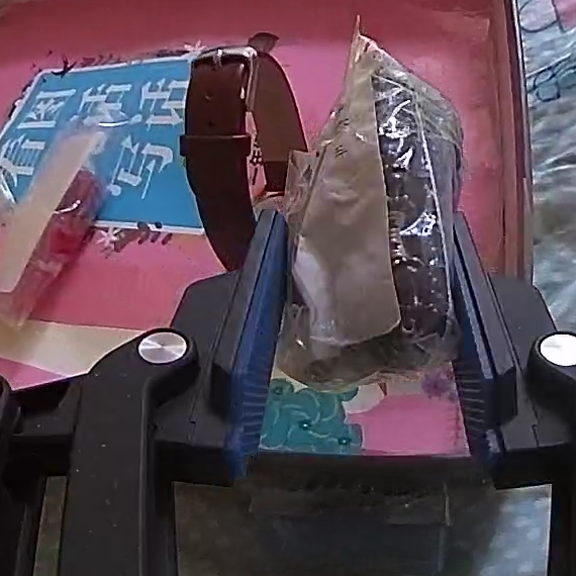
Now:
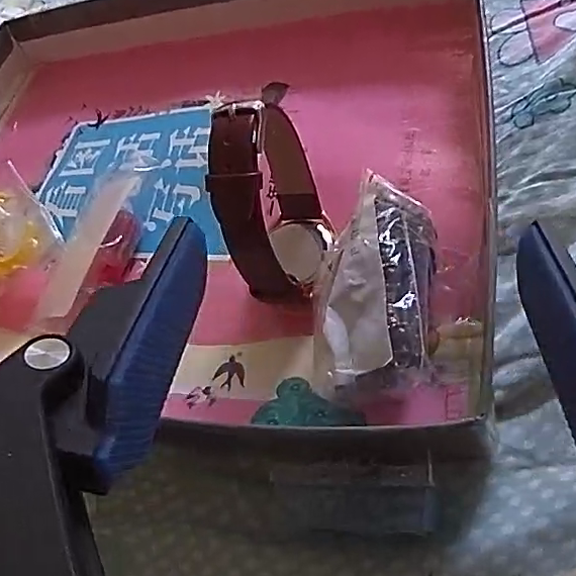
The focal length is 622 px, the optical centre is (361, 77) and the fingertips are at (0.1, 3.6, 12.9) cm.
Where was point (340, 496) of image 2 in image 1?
[335, 530]
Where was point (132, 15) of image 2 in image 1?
out of view
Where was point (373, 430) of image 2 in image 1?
[377, 456]
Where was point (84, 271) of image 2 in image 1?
[36, 238]
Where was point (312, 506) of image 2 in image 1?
[301, 540]
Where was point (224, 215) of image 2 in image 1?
[201, 183]
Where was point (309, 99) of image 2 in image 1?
[301, 53]
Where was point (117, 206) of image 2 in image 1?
[78, 166]
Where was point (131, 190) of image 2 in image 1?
[95, 148]
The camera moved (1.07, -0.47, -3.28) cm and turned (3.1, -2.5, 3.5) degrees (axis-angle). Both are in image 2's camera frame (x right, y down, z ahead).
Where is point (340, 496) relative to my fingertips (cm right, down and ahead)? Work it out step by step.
In image 1: (335, 530)
Lens distortion: too large to triangulate
Depth by eye ~ 13.6 cm
Right of the camera ~ -0.5 cm
Down from the camera ~ 11.0 cm
Offset = (right, down, depth) - fingertips = (-0.5, 11.0, 13.6) - (0.1, 3.6, 12.9) = (-0.6, 7.4, 0.7) cm
Between the fingers? no
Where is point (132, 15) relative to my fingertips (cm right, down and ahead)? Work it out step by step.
In image 1: out of view, so can't triangulate
Depth by eye ~ 35.0 cm
Right of the camera ~ -13.5 cm
Down from the camera ~ -3.7 cm
Offset = (right, down, depth) - fingertips = (-13.5, -3.7, 35.0) - (0.1, 3.6, 12.9) = (-13.6, -7.3, 22.1) cm
Between the fingers? no
